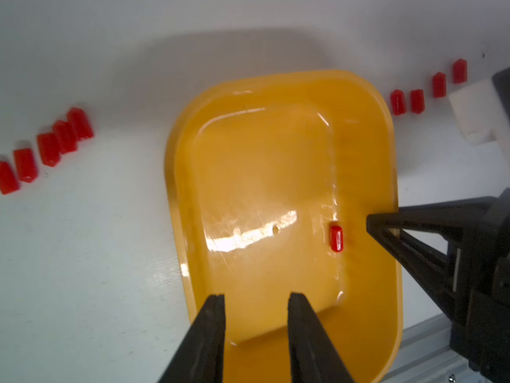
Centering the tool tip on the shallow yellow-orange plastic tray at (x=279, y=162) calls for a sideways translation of 18 mm to the right.
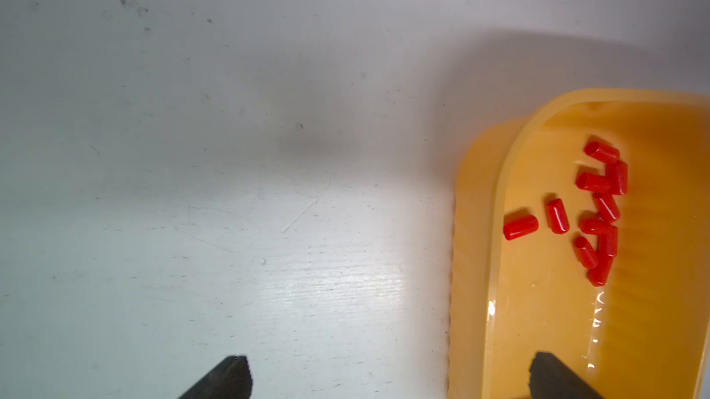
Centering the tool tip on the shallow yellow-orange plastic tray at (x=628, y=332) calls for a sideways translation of 183 mm to the right.
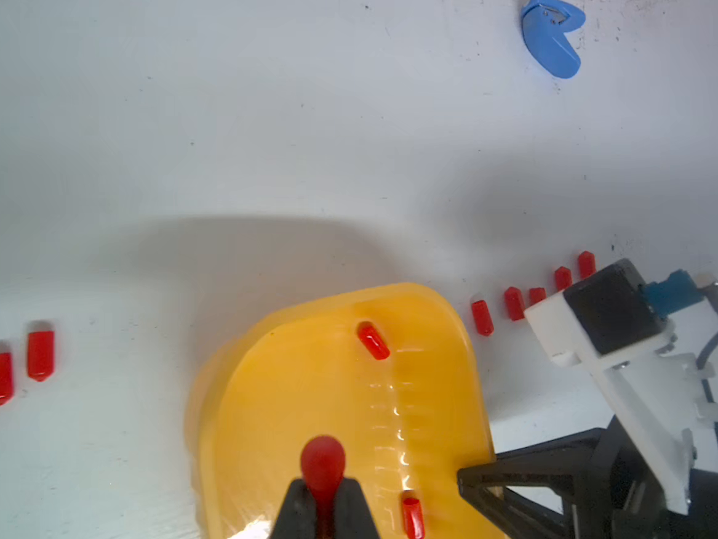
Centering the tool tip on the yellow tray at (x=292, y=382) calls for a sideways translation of 24 mm to the left.
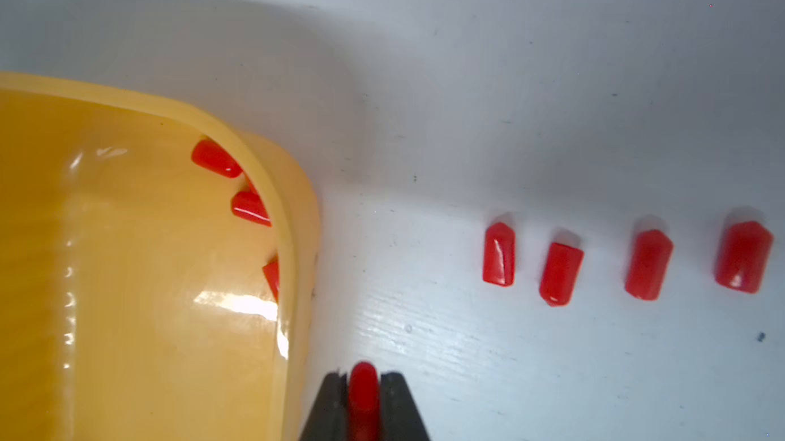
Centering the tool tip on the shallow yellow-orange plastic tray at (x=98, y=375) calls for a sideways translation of 143 mm to the left.
